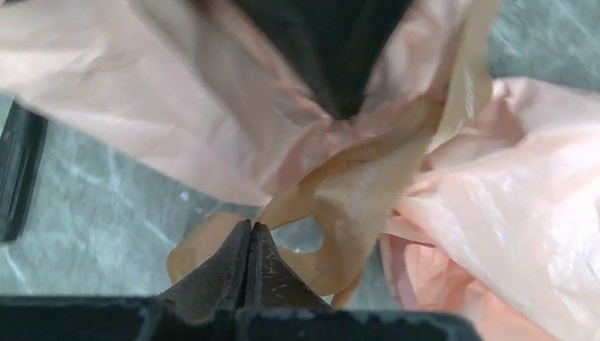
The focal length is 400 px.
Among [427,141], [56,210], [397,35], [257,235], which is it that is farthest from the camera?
[56,210]

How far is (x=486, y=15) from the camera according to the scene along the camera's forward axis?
0.589 ft

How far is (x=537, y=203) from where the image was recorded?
15.8 centimetres

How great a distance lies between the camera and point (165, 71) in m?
0.13

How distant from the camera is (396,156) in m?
0.15

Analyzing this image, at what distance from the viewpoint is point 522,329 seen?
0.17m

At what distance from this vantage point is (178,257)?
185 millimetres

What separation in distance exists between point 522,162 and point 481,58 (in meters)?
0.05

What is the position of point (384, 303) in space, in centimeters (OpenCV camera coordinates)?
(4.3, 6.8, 20.6)

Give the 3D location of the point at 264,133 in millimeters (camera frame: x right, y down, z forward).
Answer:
(-14, -14, 155)

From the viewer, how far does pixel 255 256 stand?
0.346 feet

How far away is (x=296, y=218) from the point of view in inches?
6.09

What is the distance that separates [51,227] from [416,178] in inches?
7.09

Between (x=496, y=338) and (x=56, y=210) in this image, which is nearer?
(x=496, y=338)

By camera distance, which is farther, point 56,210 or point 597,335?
point 56,210

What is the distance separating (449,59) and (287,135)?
0.238 ft

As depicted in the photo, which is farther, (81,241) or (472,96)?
(81,241)

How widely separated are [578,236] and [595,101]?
50mm

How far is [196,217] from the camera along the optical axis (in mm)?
199

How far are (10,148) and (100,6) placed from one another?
11.4 centimetres

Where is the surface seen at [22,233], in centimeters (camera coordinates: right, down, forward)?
(-14.5, 3.3, 19.7)

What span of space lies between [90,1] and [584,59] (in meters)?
0.21

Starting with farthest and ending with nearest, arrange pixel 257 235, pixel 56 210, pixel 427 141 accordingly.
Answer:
1. pixel 56 210
2. pixel 427 141
3. pixel 257 235
